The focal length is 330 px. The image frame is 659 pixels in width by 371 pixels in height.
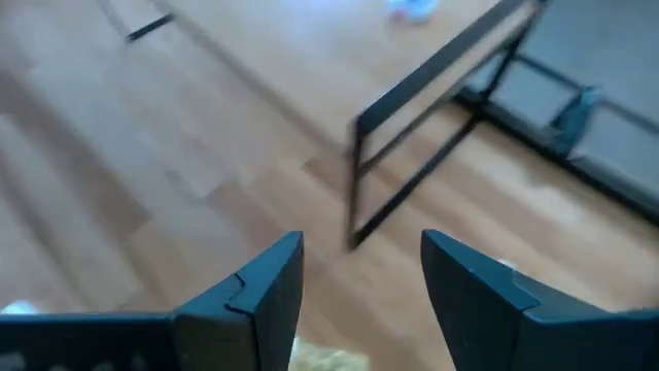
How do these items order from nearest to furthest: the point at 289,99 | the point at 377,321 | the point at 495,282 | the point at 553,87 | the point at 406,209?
1. the point at 495,282
2. the point at 289,99
3. the point at 377,321
4. the point at 406,209
5. the point at 553,87

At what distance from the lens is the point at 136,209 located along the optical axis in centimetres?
32.2

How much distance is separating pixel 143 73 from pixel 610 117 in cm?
56.6

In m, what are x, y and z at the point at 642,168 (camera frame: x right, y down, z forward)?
(0.325, -0.018, 0.352)

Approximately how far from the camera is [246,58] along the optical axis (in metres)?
0.213

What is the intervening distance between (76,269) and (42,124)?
0.187 metres

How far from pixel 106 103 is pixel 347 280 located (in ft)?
1.117

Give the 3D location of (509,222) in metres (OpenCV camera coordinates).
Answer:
(0.169, 0.036, 0.325)

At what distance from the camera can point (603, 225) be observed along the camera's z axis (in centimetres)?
32.5

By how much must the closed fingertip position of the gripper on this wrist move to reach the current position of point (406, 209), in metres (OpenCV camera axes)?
(0.058, 0.005, 0.220)

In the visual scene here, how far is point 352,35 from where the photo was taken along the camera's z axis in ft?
0.755

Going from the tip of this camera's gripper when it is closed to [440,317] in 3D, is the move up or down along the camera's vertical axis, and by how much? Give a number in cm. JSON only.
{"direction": "down", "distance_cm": 1.8}

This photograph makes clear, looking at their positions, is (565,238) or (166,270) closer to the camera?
(166,270)

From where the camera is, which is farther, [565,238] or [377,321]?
[565,238]

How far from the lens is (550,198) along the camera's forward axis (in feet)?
1.110

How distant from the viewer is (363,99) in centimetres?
19.8

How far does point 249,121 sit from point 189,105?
0.245 ft

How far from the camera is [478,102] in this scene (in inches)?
14.85

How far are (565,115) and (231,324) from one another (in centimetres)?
43.1

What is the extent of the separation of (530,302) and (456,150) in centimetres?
32.3

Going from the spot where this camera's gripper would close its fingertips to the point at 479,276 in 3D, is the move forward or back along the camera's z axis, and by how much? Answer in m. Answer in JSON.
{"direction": "back", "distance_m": 0.037}

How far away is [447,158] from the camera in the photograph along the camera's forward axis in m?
0.359

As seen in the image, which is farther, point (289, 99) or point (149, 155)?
point (149, 155)

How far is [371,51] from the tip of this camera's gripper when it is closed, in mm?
155

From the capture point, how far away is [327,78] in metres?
0.205

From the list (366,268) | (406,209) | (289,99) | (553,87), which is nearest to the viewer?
(289,99)

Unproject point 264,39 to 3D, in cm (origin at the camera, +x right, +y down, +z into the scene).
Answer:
(-4.8, -9.7, 22.2)
